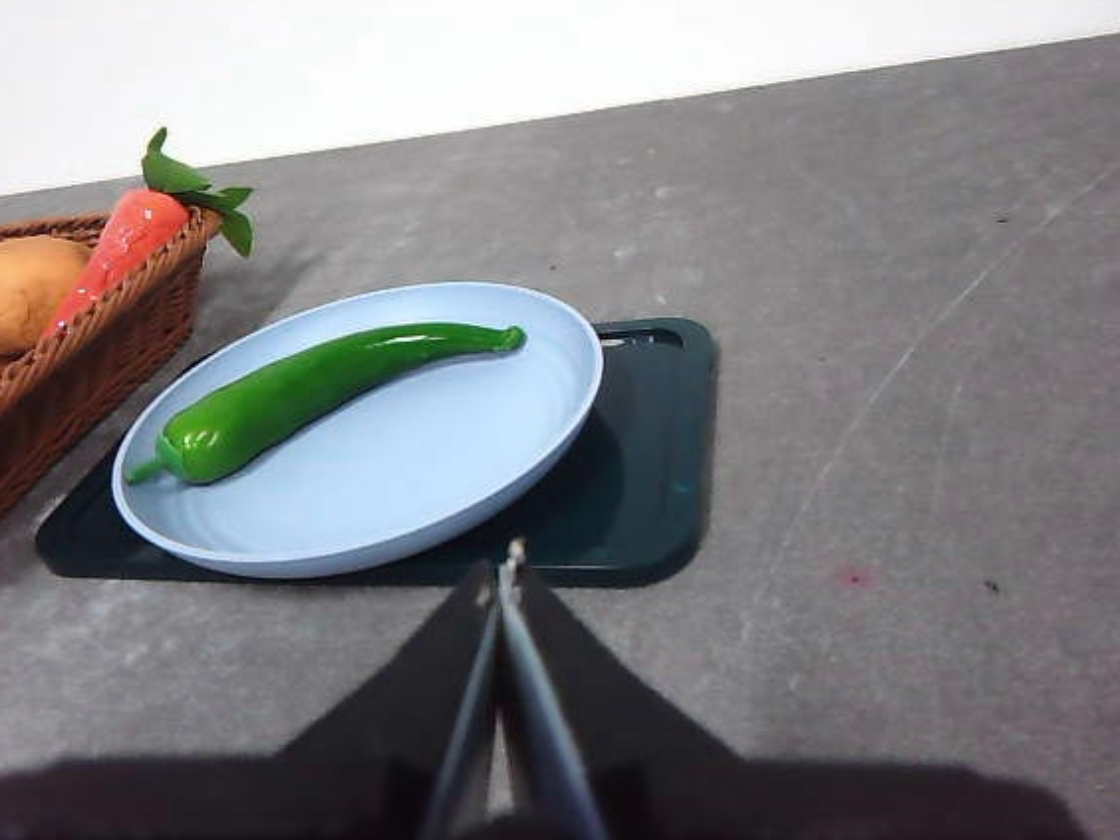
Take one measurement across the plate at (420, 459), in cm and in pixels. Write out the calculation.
Actual size: about 18.8 cm
Opposite edges: (122, 511), (601, 352)
Size in the image = sqrt((601 - 122)^2 + (511 - 352)^2) = 505 px
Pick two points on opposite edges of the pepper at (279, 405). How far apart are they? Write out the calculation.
Actual size: about 15.4 cm
Opposite edges: (129, 471), (466, 323)
Size in the image = sqrt((466 - 129)^2 + (471 - 323)^2) = 368 px
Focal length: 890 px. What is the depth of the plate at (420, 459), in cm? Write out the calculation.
Distance from the camera = focal length * actual size / size in the image = 890 * 18.8 / 505 = 33.1 cm
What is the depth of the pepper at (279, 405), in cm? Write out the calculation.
Distance from the camera = focal length * actual size / size in the image = 890 * 15.4 / 368 = 37.2 cm
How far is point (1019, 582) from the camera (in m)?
0.258
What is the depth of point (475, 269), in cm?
51.0
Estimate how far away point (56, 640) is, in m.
0.320
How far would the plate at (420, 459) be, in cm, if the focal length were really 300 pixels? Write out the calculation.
Distance from the camera = focal length * actual size / size in the image = 300 * 18.8 / 505 = 11.2 cm
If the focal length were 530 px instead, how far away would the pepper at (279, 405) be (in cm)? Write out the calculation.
Distance from the camera = focal length * actual size / size in the image = 530 * 15.4 / 368 = 22.2 cm
